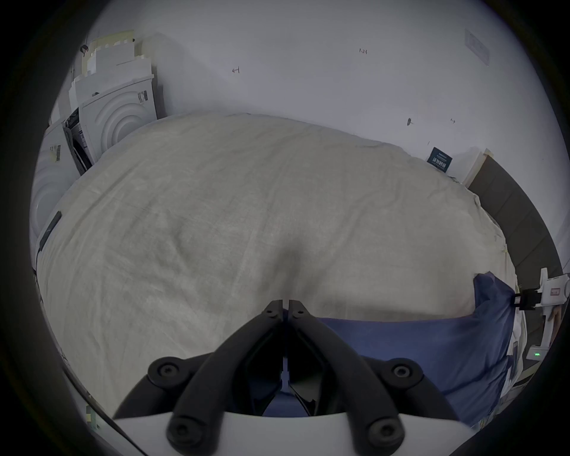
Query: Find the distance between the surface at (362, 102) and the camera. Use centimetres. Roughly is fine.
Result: 64 centimetres
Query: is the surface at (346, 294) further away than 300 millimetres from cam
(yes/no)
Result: No
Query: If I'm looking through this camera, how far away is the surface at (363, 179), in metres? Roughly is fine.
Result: 0.41 metres
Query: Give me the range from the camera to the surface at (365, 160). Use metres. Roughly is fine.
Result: 0.49 metres
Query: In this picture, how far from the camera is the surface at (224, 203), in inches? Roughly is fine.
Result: 11 inches
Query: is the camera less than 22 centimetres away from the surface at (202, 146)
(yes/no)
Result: No
